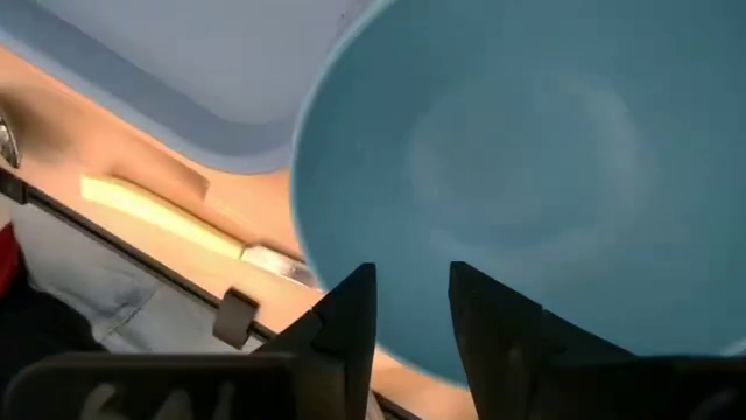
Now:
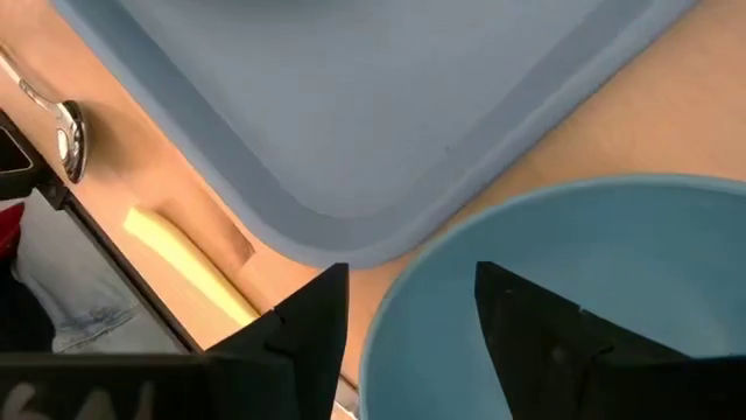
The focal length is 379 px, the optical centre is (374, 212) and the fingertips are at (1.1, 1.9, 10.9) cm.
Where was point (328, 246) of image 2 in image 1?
[258, 150]
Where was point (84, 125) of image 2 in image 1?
[2, 110]
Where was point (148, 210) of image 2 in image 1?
[99, 174]
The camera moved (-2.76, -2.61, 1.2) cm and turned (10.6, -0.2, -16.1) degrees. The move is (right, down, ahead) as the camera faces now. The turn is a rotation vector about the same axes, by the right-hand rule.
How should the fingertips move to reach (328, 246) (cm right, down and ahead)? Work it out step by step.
Same point in image 1: (258, 150)
Lens distortion: small
With the camera's turn undone = (258, 150) rotated by (-10.6, 0.2, 16.1) degrees = (273, 191)
Parallax in x = 273 − 328 = -55 px
Pixels from centre = 273 − 374 = -101 px
Depth = (focal length × move right − pixels from centre × move ahead) ÷ parallax = (379 × (-2.76) − (-101) × 1.2) ÷ (-55) = (-1046.04 − (-121.2)) ÷ (-55) = -924.84 ÷ (-55) = 16.8 cm
Right of the camera = (x − centre x) × depth ÷ focal length = (328 − 374) × 16.8 ÷ 379 = -2.0 cm
Down from the camera = (y − centre y) × depth ÷ focal length = (246 − 212) × 16.8 ÷ 379 = 1.5 cm
From the fingertips = (right, down, depth) − fingertips = (-2.0, 1.5, 16.8) − (1.1, 1.9, 10.9) = (-3.1, -0.4, 5.9) cm
If I closed now, would that point be between the fingertips? no
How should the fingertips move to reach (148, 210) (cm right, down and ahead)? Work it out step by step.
Same point in image 1: (99, 174)
Lens distortion: small
With the camera's turn undone = (99, 174) rotated by (-10.6, 0.2, 16.1) degrees = (118, 170)
Parallax in y = 170 − 210 = -40 px
Pixels from centre = 170 − 212 = -42 px
Depth = (focal length × move down − pixels from centre × move ahead) ÷ parallax = (379 × (-2.61) − (-42) × 1.2) ÷ (-40) = (-989.19 − (-50.4)) ÷ (-40) = -938.79 ÷ (-40) = 23.5 cm
Right of the camera ≈ -14.2 cm
Down from the camera ≈ -0.1 cm
From the fingertips = (right, down, depth) − fingertips = (-14.2, -0.1, 23.5) − (1.1, 1.9, 10.9) = (-15.3, -2.0, 12.6) cm
If I closed now, would that point be between the fingertips? no
